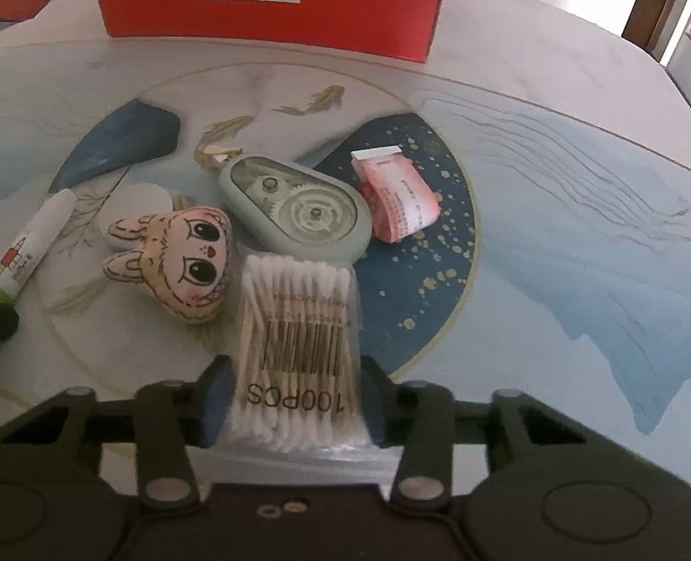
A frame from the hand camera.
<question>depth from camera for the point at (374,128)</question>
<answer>0.250 m.</answer>
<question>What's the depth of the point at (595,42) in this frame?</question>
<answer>0.384 m.</answer>
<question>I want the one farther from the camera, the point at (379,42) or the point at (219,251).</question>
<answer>The point at (379,42).</answer>
